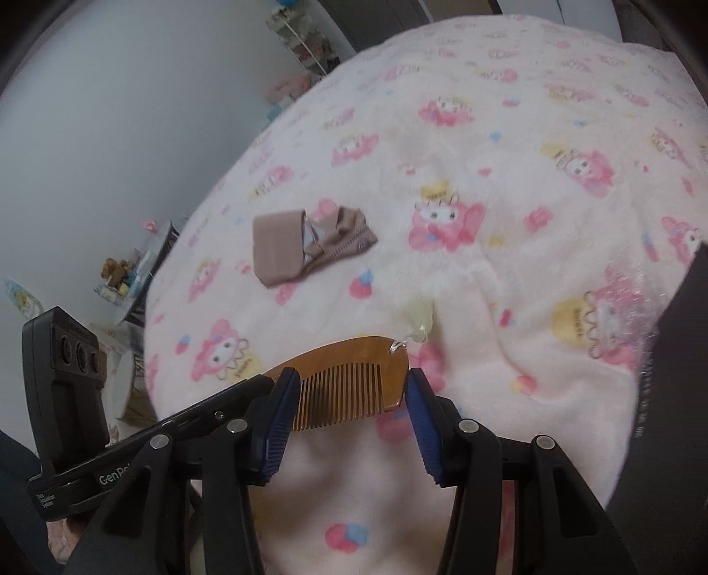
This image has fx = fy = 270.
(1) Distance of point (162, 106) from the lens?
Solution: Roughly 110 cm.
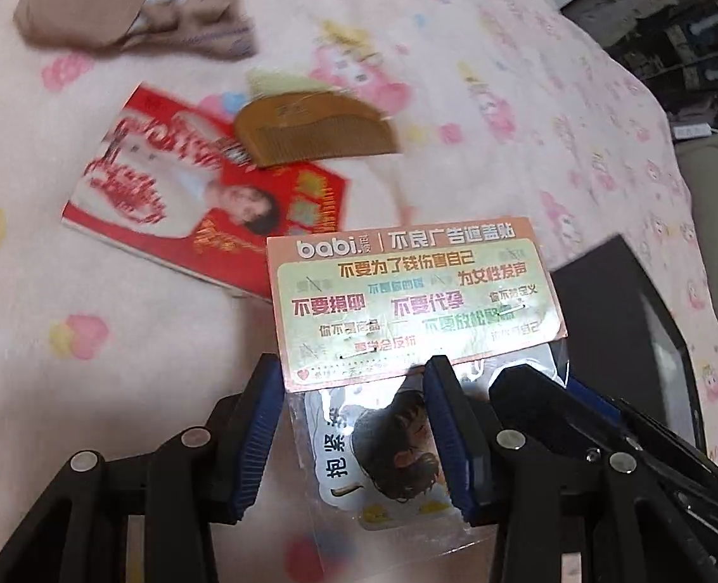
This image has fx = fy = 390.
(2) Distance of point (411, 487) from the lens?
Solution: Roughly 12 cm.
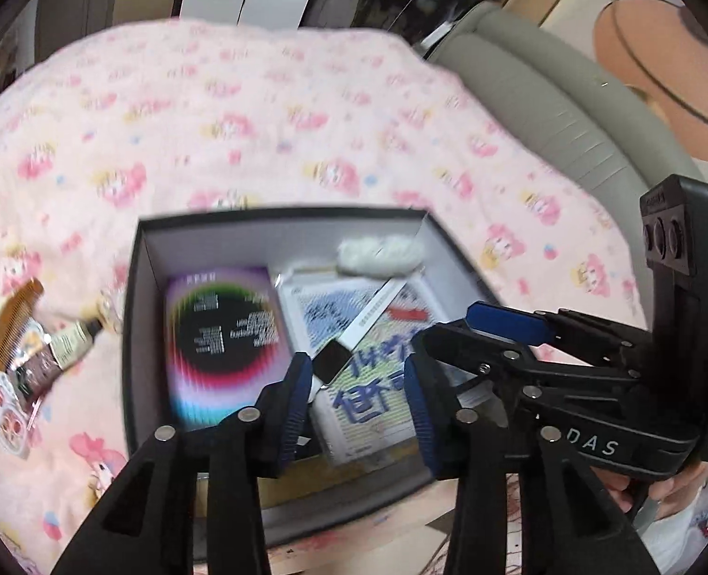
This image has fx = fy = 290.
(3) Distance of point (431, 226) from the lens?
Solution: Roughly 31 cm.
